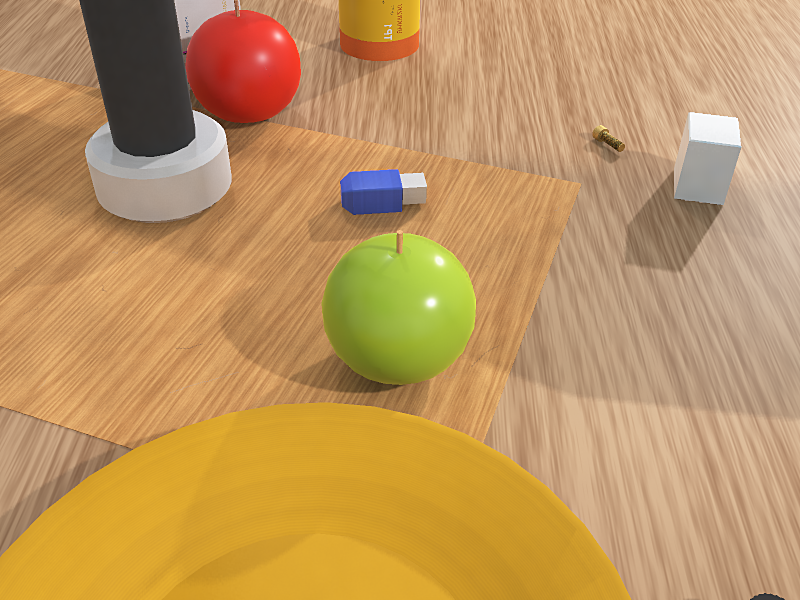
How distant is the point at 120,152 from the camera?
459 mm

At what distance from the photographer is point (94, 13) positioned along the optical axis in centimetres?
40.7

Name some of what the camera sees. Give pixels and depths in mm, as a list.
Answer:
- plug [381,191]: 467 mm

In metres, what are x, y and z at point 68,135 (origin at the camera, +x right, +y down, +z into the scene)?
(-0.214, -0.106, 0.542)

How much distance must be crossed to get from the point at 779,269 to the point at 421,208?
195 millimetres

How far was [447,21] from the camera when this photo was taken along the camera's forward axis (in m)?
0.691

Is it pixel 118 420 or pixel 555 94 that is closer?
pixel 118 420

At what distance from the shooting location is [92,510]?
11.73 inches

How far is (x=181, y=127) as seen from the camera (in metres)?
0.455

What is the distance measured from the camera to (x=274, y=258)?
445mm

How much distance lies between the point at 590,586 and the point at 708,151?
0.283 m

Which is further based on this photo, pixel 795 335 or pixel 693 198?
pixel 693 198

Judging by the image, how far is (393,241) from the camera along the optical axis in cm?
35.4

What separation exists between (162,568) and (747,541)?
8.49 inches

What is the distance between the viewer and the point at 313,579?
0.297m

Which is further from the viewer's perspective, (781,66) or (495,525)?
(781,66)

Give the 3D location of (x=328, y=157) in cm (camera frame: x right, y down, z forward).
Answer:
(-4.5, -8.9, 52.4)
